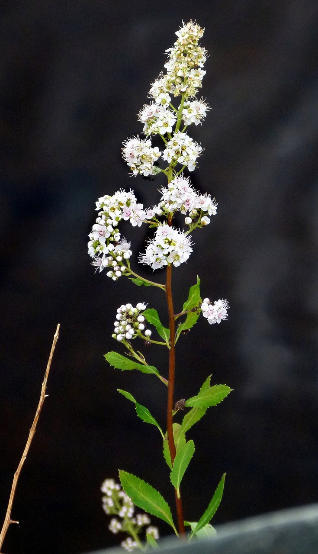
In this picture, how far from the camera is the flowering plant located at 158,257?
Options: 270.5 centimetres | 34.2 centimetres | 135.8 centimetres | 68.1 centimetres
34.2 centimetres
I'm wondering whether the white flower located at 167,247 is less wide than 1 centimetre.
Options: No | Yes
No
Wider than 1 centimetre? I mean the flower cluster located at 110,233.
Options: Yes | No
Yes
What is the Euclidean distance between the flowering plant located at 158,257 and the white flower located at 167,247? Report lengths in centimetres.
0.7 centimetres.
